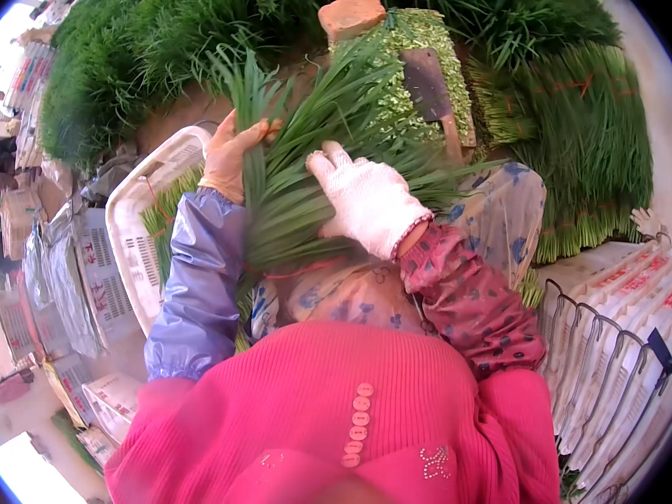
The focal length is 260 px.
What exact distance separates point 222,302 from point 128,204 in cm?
68.4

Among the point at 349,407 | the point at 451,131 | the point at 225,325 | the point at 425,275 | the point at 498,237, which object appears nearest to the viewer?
the point at 349,407

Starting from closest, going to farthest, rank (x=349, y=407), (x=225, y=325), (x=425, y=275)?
(x=349, y=407), (x=425, y=275), (x=225, y=325)

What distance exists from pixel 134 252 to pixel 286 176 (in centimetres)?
65.4

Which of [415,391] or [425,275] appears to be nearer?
[415,391]

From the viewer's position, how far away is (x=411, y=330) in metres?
0.270

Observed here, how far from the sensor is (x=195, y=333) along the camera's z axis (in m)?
0.244

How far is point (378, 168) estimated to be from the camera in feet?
0.933

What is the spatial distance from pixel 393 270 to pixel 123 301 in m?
1.117

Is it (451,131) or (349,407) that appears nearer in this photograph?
(349,407)

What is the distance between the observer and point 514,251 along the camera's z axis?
334mm

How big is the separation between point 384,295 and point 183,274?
0.796ft

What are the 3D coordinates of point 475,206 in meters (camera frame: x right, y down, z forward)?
(0.218, -0.069, 0.356)

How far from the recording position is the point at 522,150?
0.674 m

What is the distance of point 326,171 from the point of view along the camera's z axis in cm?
29.4

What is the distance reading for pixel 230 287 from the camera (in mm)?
317

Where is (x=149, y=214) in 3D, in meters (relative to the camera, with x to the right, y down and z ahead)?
(-0.622, -0.123, 0.692)

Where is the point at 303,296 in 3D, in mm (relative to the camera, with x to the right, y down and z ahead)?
(-41, 58, 325)

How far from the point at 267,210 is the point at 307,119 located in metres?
0.132

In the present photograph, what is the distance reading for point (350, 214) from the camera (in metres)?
0.279

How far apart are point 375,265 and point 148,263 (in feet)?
2.517

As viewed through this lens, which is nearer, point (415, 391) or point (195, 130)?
point (415, 391)

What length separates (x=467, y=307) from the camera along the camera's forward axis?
233 millimetres
